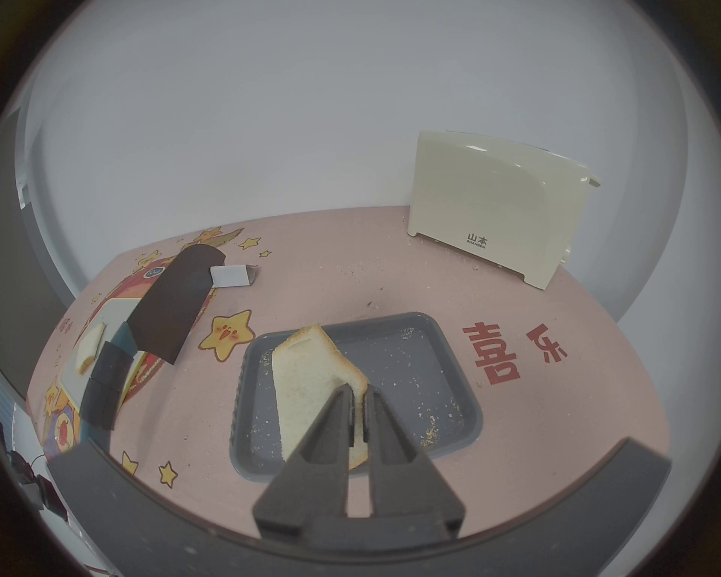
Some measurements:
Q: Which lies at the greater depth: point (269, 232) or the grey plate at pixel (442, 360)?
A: point (269, 232)
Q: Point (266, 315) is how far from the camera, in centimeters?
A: 18.7 cm
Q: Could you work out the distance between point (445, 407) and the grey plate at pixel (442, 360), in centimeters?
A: 3.6 cm
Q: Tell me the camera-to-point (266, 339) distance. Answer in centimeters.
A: 15.1 cm
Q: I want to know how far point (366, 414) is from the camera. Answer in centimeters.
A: 6.7 cm
